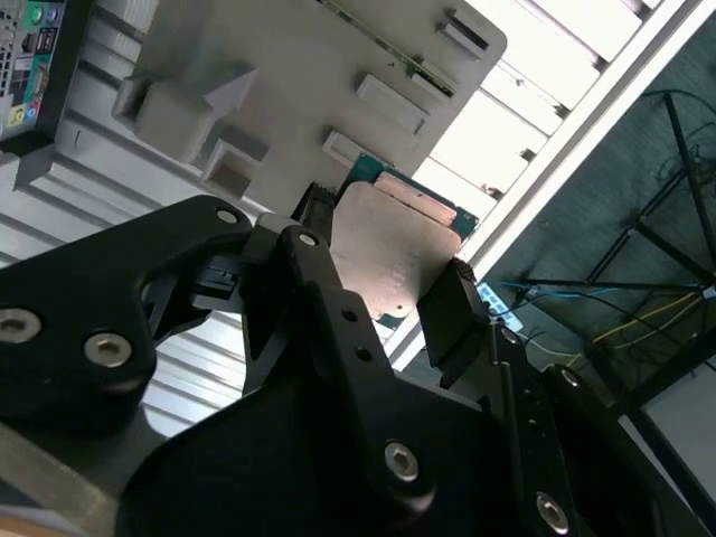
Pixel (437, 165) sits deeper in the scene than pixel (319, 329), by 27.7 cm.
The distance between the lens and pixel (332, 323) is 8.2 cm.
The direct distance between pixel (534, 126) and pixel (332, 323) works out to 32.4 cm.
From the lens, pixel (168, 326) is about 9.9 cm away.
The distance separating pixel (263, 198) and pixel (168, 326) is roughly 27.7 cm.
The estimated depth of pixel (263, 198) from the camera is 36.5 cm.
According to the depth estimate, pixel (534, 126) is 34.7 cm from the camera.
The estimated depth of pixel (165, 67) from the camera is 31.7 cm.
